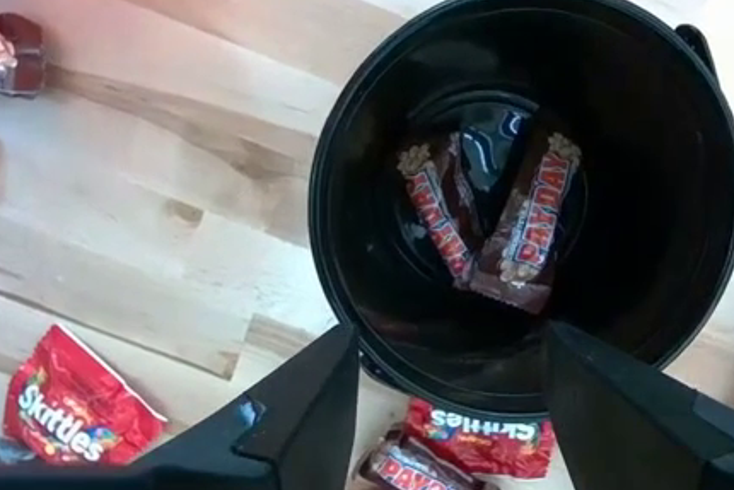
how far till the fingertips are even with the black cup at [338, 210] 9.9 centimeters
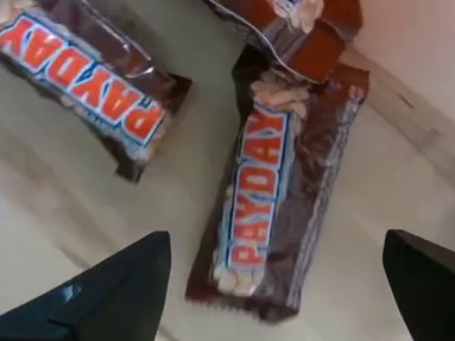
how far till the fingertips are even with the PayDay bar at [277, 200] 2.1 centimeters
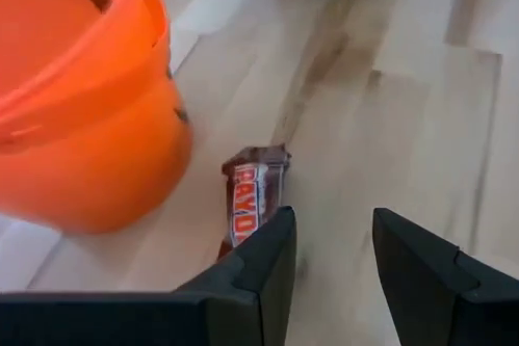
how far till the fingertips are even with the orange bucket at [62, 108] 1.1 centimeters
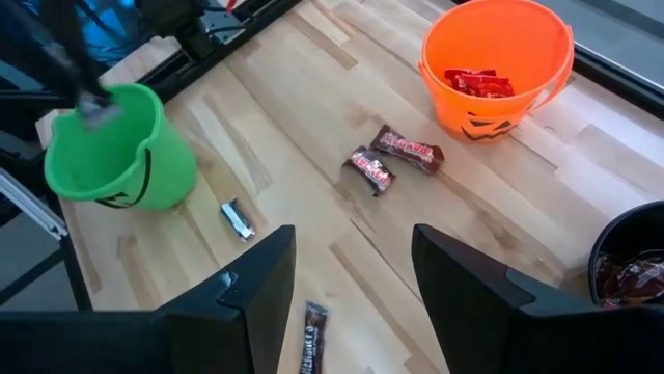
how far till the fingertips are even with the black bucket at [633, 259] 17.4 centimeters
